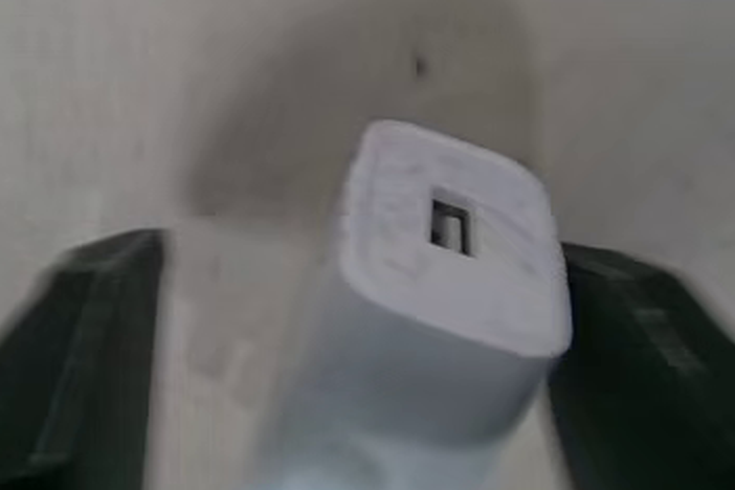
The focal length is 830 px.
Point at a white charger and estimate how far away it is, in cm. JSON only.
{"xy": [438, 329], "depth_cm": 7.8}
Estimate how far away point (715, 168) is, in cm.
10.5
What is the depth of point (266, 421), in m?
0.093
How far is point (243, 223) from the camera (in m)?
0.121
